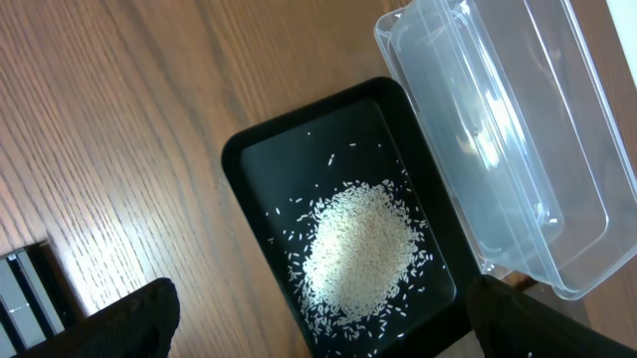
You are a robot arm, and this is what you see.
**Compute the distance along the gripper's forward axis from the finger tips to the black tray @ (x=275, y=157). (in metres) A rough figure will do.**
0.22 m more.

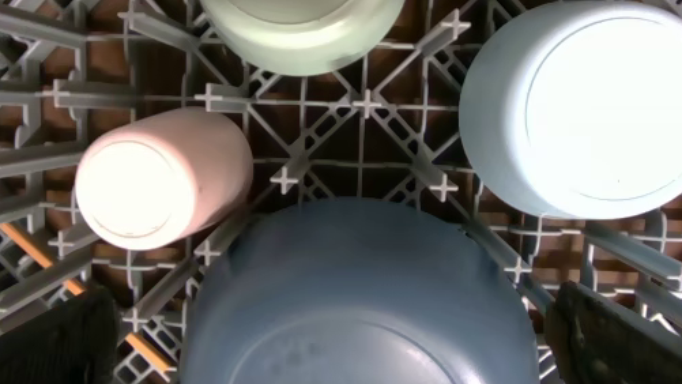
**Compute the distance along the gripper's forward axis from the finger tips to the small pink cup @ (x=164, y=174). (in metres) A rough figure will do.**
0.10 m more.

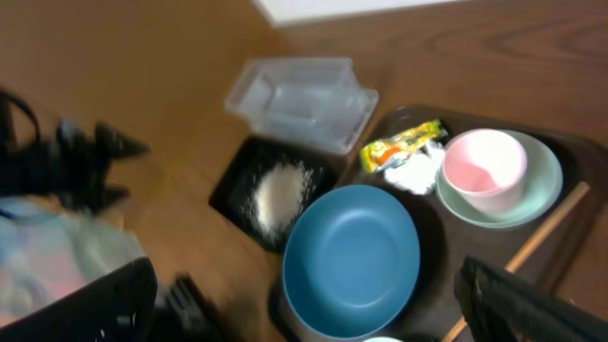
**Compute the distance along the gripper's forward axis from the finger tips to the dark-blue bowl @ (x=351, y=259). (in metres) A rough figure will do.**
0.28 m more.

